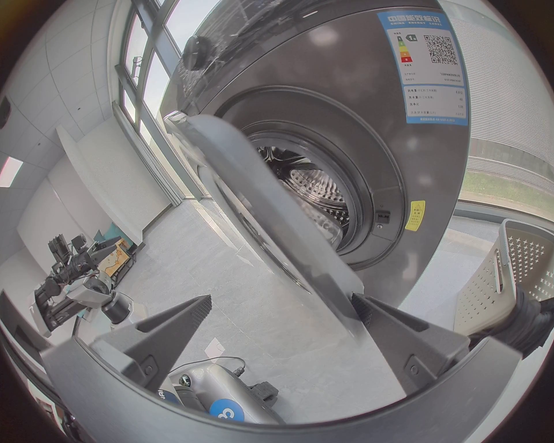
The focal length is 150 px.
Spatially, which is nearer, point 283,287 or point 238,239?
point 283,287

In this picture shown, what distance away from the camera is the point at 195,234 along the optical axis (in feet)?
5.050

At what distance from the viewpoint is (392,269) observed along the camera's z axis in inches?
9.91

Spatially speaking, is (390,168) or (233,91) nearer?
(390,168)

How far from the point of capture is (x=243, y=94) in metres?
0.167

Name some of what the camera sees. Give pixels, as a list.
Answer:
- basket (491, 278)

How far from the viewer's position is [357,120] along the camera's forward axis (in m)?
0.127

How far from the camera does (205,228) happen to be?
1.531m

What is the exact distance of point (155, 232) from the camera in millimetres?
2375

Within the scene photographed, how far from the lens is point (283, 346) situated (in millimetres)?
481

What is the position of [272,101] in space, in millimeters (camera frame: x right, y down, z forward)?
(-6, -153, 159)

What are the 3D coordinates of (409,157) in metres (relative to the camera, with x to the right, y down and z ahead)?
(0.140, -0.068, 0.119)

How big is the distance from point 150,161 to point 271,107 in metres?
3.495

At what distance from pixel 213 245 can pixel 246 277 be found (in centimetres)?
55.8

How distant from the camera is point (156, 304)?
3.044 feet

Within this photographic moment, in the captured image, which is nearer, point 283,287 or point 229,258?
point 283,287

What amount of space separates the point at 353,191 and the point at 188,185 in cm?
263.2

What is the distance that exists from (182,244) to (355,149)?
5.831 ft
